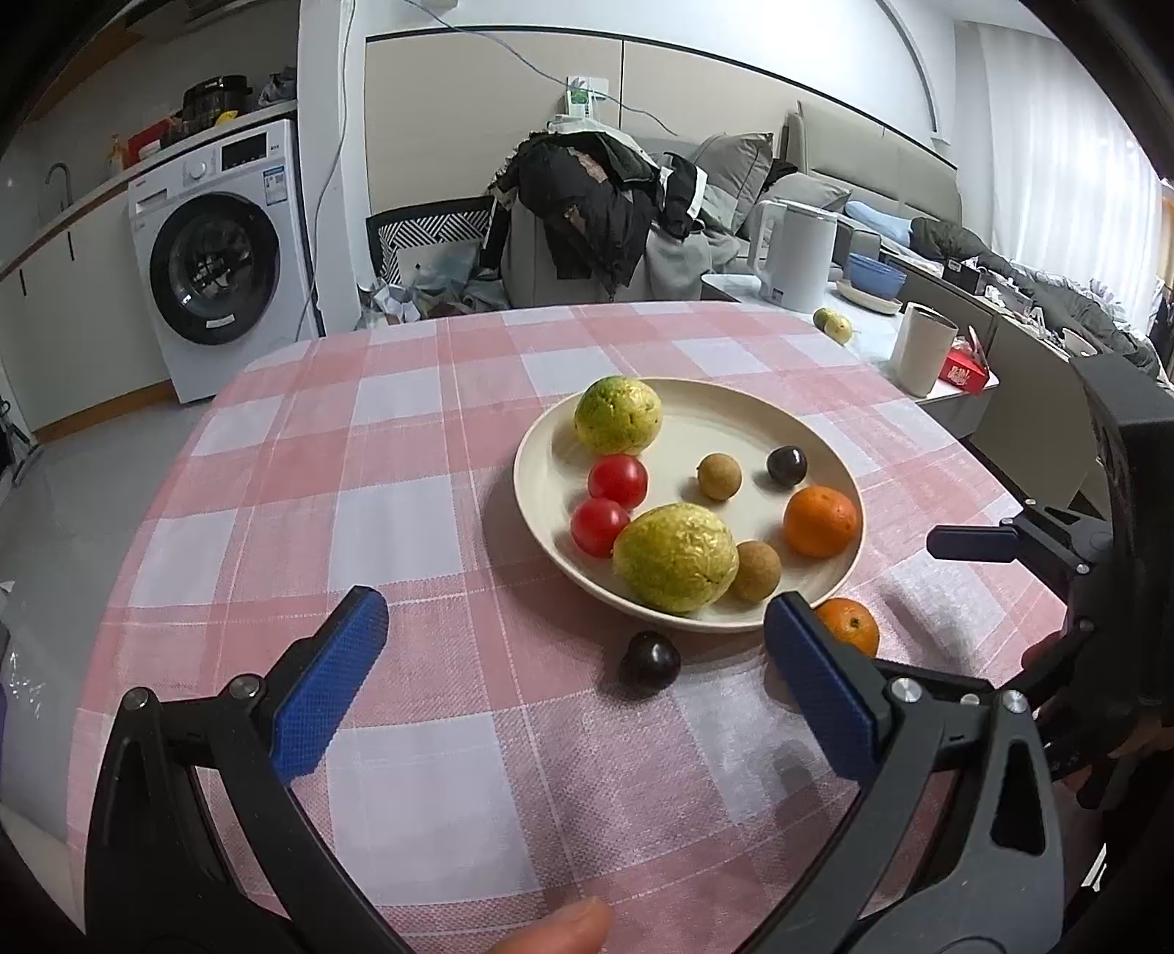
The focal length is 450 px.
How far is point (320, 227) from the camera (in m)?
1.31
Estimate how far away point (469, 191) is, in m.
1.63
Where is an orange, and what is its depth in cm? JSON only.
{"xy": [821, 521], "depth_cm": 20.6}
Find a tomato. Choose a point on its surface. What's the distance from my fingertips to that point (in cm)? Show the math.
Where the fingertips would meet: at (575, 580), depth: about 13.1 cm
Tomato: at (617, 478), depth: about 23.3 cm
Ahead = object depth - fingertip depth = 23.3 - 13.1 = 10.2 cm
Right of the fingertips: about 2.2 cm
Down from the fingertips: about -2.7 cm
Total distance = sqrt(ahead^2 + right^2 + down^2) = sqrt(10.2^2 + 2.2^2 + (-2.7)^2) = 10.8 cm
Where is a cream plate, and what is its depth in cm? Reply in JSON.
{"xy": [706, 419], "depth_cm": 31.2}
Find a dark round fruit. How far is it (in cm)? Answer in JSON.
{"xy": [650, 667], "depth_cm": 16.0}
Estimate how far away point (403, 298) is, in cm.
158.8
